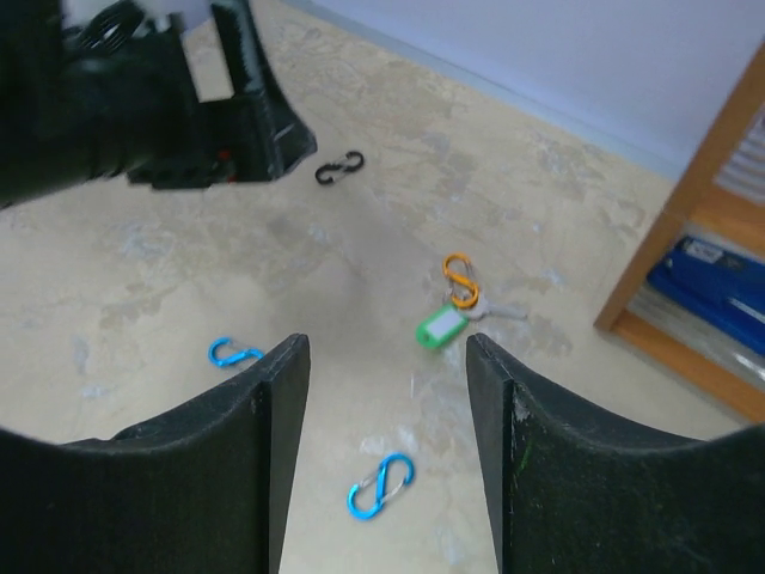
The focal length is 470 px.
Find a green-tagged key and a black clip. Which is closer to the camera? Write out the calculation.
Green-tagged key: at (445, 323), depth ≈ 36.2 cm
Black clip: at (352, 162), depth ≈ 45.9 cm
Comparison: 36.2 < 45.9
Closer to the camera: green-tagged key
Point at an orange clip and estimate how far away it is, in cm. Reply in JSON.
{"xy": [463, 280], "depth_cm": 37.9}
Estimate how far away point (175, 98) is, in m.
0.256
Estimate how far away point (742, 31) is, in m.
0.321
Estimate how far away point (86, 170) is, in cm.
22.2
